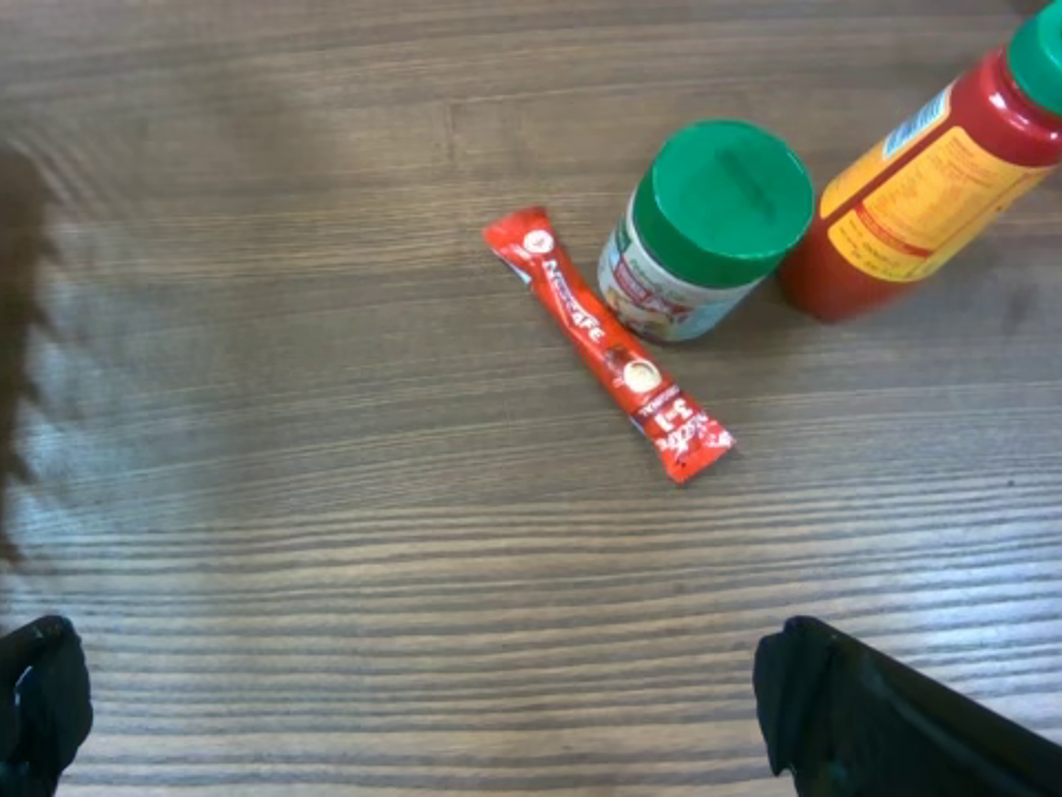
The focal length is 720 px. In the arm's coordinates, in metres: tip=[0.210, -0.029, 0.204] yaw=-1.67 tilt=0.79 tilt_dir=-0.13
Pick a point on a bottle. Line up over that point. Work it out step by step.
Bottle: pixel (914, 200)
Going straight down, the gripper lands at: (412, 650)
Offset right in the picture ≈ 0.192 m
Offset up in the picture ≈ 0.168 m
Picture right, in the arm's axes = (cos(yaw), sin(yaw)) = (cos(-1.67), sin(-1.67)) = (-0.099, -0.995)
Picture up, in the arm's axes = (-sin(yaw), cos(yaw)) = (0.995, -0.099)
Move = offset right · picture right + offset up · picture up = 0.192 · (-0.099, -0.995) + 0.168 · (0.995, -0.099) = (0.148, -0.208) m
Target = tip + move = (0.210, -0.029) + (0.148, -0.208) = (0.358, -0.237) m
Distance to move = √(0.148² + (-0.208)²) = 0.255 m
Already lined up (within 0.02 m)? 0.255 ≥ 0.02, so no
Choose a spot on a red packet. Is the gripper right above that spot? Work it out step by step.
Red packet: pixel (689, 439)
Going straight down, the gripper lands at: (412, 650)
Offset right in the picture ≈ 0.123 m
Offset up in the picture ≈ 0.092 m
Picture right, in the arm's axes = (cos(yaw), sin(yaw)) = (cos(-1.67), sin(-1.67)) = (-0.099, -0.995)
Picture up, in the arm's axes = (-sin(yaw), cos(yaw)) = (0.995, -0.099)
Move = offset right · picture right + offset up · picture up = 0.123 · (-0.099, -0.995) + 0.092 · (0.995, -0.099) = (0.079, -0.131) m
Target = tip + move = (0.210, -0.029) + (0.079, -0.131) = (0.289, -0.160) m
Distance to move = √(0.079² + (-0.131)²) = 0.153 m
Lined up (within 0.02 m)? 0.153 ≥ 0.02, so no
